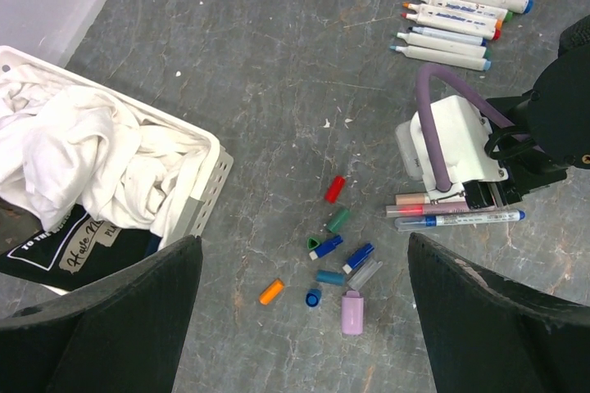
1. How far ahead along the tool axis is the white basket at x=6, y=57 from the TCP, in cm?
About 29.1 cm.
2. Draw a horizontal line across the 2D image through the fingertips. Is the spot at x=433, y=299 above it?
No.
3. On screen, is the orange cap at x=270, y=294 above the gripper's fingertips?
No.
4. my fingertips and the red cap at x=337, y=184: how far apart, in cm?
25.8 cm from the fingertips.
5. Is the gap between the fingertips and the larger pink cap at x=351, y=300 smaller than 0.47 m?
yes
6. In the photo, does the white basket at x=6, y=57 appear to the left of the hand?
yes
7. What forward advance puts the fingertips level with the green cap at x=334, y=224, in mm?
Around 148 mm to go.
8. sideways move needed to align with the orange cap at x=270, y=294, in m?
For the orange cap at x=270, y=294: 0.040 m left.
